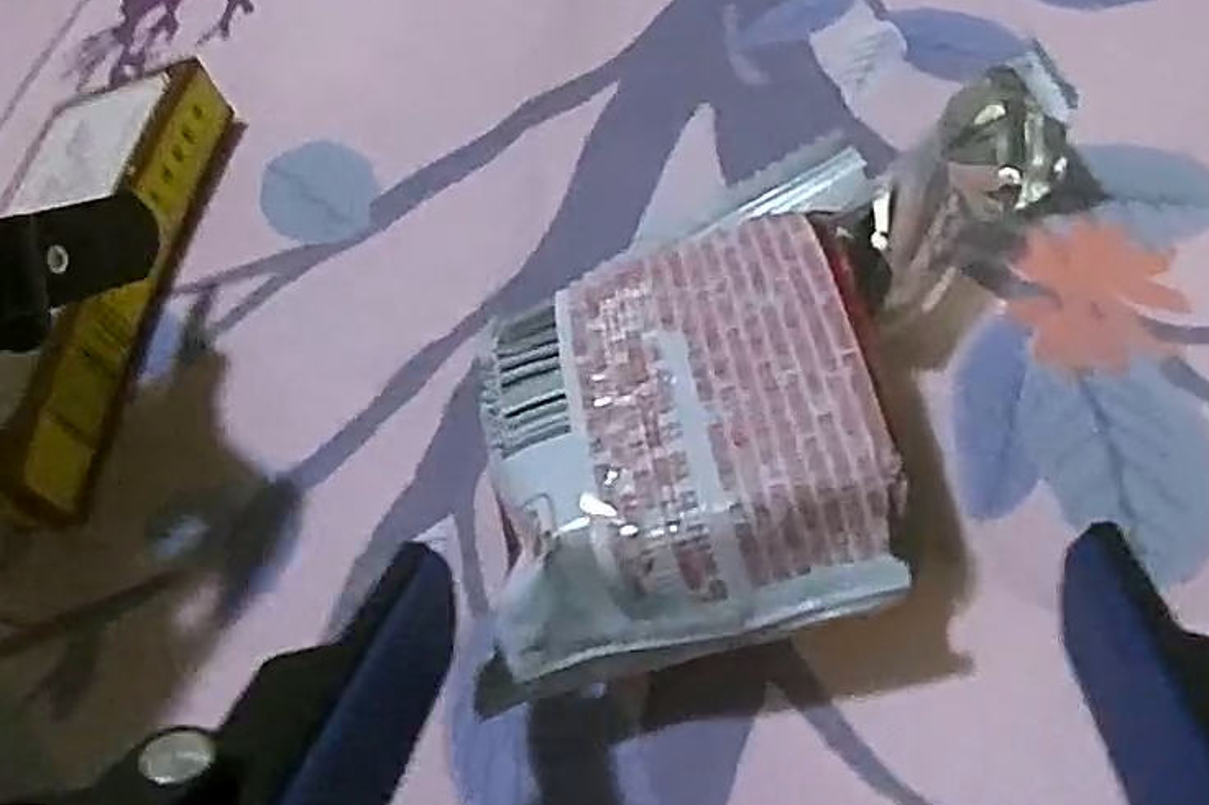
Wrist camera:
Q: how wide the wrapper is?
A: ~0.048 meters
